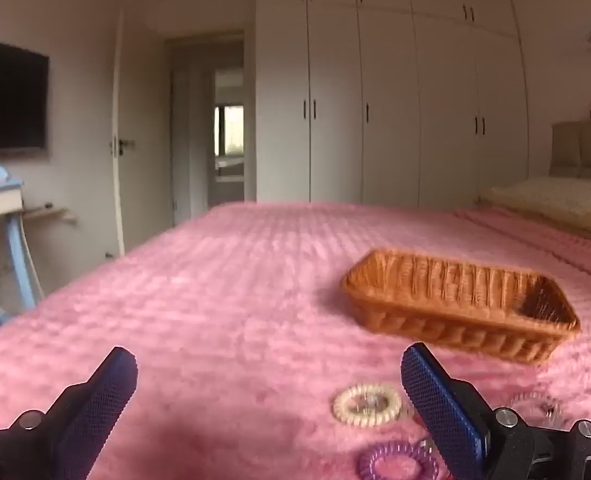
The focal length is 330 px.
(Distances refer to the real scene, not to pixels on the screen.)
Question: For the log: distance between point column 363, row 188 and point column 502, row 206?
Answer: 100.2 centimeters

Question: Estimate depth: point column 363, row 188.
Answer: 218.9 centimeters

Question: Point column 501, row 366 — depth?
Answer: 28.8 centimeters

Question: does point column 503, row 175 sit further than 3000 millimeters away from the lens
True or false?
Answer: False

